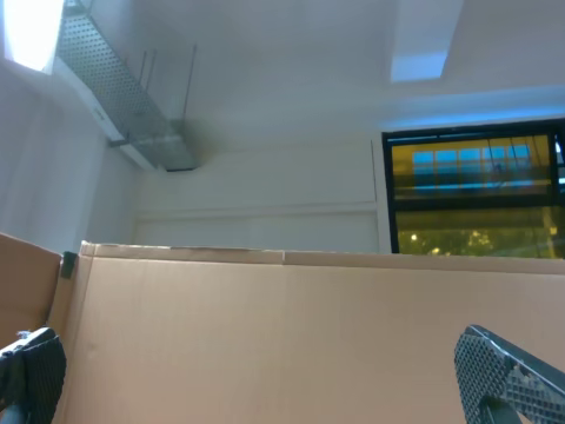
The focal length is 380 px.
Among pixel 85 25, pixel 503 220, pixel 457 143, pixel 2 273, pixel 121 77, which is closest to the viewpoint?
pixel 2 273

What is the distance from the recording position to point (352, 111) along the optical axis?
8.563 ft

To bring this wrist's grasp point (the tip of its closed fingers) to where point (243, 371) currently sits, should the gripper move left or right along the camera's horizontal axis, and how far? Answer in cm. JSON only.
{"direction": "left", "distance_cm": 7.8}

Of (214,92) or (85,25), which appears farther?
(214,92)

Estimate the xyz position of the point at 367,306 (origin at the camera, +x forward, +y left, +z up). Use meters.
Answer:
(0.833, -0.183, -0.204)

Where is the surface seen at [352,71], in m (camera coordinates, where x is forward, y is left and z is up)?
(2.521, -0.455, 0.920)

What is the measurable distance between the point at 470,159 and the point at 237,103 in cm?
167.2

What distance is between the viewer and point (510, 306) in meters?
0.812

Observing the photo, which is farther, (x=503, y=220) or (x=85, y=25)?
(x=503, y=220)

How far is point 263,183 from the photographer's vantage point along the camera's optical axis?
279.6cm

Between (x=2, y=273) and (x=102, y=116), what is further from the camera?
(x=102, y=116)

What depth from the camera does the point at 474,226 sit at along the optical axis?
258.6cm

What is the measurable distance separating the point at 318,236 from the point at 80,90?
171.9cm

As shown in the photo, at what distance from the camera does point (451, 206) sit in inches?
103.94

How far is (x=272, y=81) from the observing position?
262.7cm

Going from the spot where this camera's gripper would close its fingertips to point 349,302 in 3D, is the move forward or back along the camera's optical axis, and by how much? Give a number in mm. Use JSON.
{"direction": "forward", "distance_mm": 744}

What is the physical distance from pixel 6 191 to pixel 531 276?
8.962ft

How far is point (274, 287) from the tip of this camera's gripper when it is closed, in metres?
0.779

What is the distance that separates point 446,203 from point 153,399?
2.365m

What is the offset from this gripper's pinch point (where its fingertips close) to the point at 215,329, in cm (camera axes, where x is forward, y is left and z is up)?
(74.4, 14.2, -22.5)

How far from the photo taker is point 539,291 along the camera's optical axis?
81.9cm

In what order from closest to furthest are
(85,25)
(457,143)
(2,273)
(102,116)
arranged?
1. (2,273)
2. (85,25)
3. (102,116)
4. (457,143)

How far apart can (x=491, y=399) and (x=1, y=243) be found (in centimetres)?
85.2

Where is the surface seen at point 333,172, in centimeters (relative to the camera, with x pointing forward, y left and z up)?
(274.8, -36.1, 28.1)

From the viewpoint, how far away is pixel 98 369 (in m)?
0.822

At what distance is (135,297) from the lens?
0.875m

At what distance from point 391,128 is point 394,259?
208.1 cm
